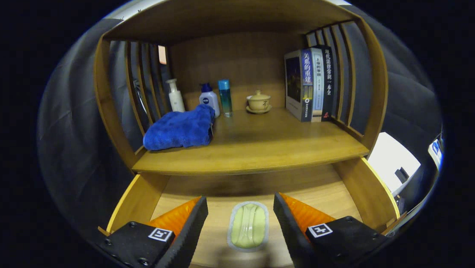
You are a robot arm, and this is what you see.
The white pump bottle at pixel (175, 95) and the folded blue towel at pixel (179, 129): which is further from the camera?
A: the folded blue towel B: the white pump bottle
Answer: B: the white pump bottle
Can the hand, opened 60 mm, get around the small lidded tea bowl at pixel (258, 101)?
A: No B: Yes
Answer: A: No
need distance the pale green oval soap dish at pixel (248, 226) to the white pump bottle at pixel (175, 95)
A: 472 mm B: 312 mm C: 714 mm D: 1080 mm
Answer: A: 472 mm
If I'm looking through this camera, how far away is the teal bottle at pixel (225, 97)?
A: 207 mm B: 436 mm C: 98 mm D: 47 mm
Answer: B: 436 mm
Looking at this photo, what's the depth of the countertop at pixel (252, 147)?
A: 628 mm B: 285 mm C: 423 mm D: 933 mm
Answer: B: 285 mm
